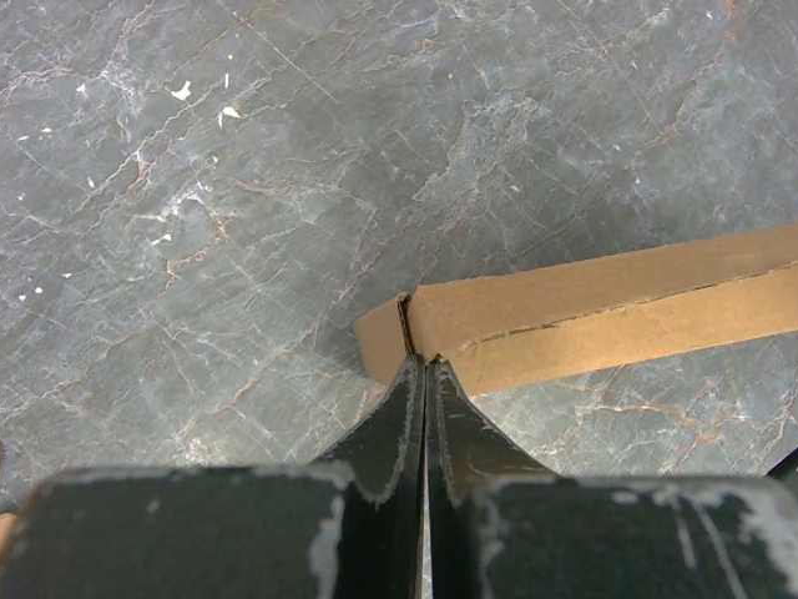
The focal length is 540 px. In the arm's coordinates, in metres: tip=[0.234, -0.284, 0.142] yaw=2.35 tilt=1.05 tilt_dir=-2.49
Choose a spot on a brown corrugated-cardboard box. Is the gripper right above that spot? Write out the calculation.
Brown corrugated-cardboard box: at (581, 317)
Where the gripper would land: (375, 375)
Error right in the image ≈ 0.043 m
Error up in the image ≈ 0.014 m
Image right, in the arm's axes = (cos(yaw), sin(yaw)) = (cos(2.35), sin(2.35)) = (-0.703, 0.711)
Image up, in the arm's axes = (-sin(yaw), cos(yaw)) = (-0.711, -0.703)
Move = error right × image right + error up × image up = 0.043 × (-0.703, 0.711) + 0.014 × (-0.711, -0.703) = (-0.040, 0.021) m
New position = tip + move = (0.234, -0.284) + (-0.040, 0.021) = (0.194, -0.263) m
Length of the move = √((-0.040)² + 0.021²) = 0.045 m
Lined up (within 0.02 m)? 0.045 ≥ 0.02, so no
